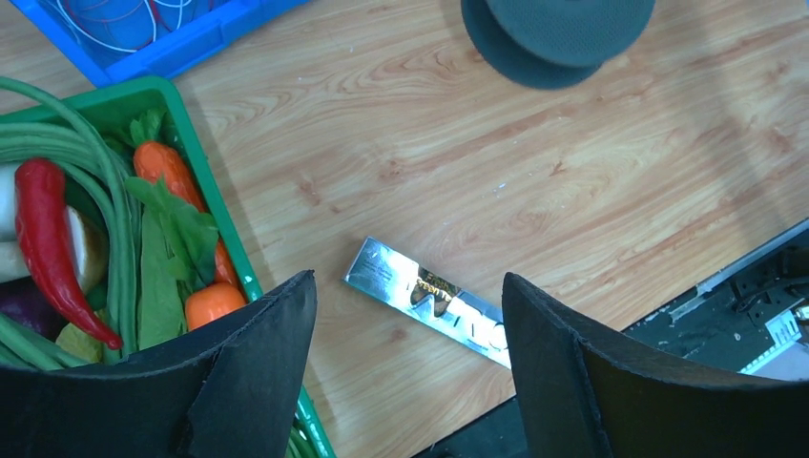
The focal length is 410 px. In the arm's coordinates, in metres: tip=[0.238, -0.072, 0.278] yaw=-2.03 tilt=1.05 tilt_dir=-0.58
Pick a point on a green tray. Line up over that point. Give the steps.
Green tray: pixel (195, 153)
Going straight down, the gripper lands at: (356, 287)
Gap right in the picture ≈ -0.136 m
Gap up in the picture ≈ 0.106 m
Picture right, in the arm's axes = (cos(yaw), sin(yaw)) = (cos(-2.03), sin(-2.03)) = (-0.443, -0.896)
Picture up, in the arm's axes = (-sin(yaw), cos(yaw)) = (0.896, -0.443)
Move = gap right * picture right + gap up * picture up = -0.136 * (-0.443, -0.896) + 0.106 * (0.896, -0.443) = (0.155, 0.075) m
Goal = tip + move = (0.238, -0.072) + (0.155, 0.075) = (0.393, 0.003) m
Distance to move = sqrt(0.155^2 + 0.075^2) = 0.172 m
Lined up already (within 0.02 m)? 0.172 >= 0.02, so no
